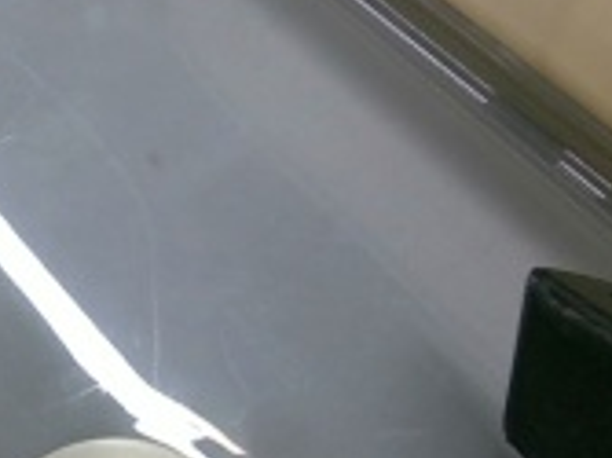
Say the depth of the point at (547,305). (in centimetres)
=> 9.1 centimetres or so.
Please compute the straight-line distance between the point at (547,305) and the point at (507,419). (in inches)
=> About 0.8 inches.
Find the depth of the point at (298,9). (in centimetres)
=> 15.1 centimetres from the camera.
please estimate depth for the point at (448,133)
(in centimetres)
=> Its depth is about 14.0 centimetres.
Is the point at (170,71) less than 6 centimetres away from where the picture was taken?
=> No
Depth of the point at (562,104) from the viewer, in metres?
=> 0.145 metres or so.
